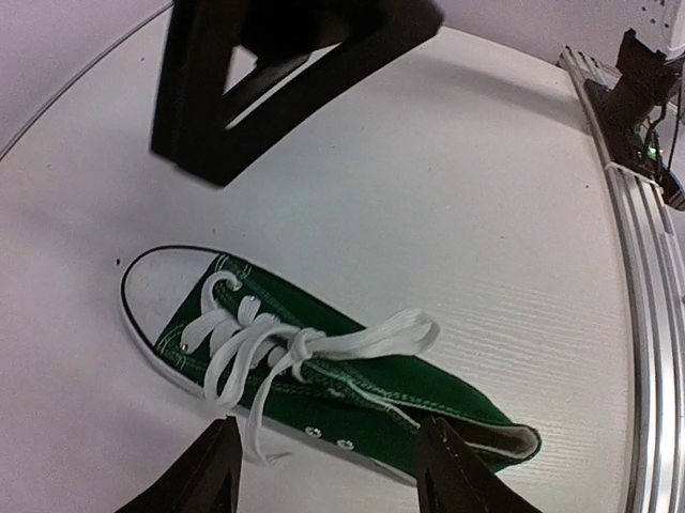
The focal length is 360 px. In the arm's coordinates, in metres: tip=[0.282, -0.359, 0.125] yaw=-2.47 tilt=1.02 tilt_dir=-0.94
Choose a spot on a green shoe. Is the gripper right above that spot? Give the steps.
Green shoe: at (231, 331)
Where the gripper would land: (320, 447)
Error right in the picture ≈ -0.050 m
Error up in the picture ≈ 0.056 m
Picture right, in the arm's axes = (cos(yaw), sin(yaw)) = (cos(-2.47), sin(-2.47)) = (-0.783, -0.622)
Picture up, in the arm's axes = (-sin(yaw), cos(yaw)) = (0.622, -0.783)
Move = error right * picture right + error up * picture up = -0.050 * (-0.783, -0.622) + 0.056 * (0.622, -0.783) = (0.074, -0.013) m
New position = tip + move = (0.282, -0.359) + (0.074, -0.013) = (0.356, -0.372) m
Distance to move = sqrt(0.074^2 + (-0.013)^2) = 0.075 m
Lined up (within 0.02 m)? 0.075 >= 0.02, so no
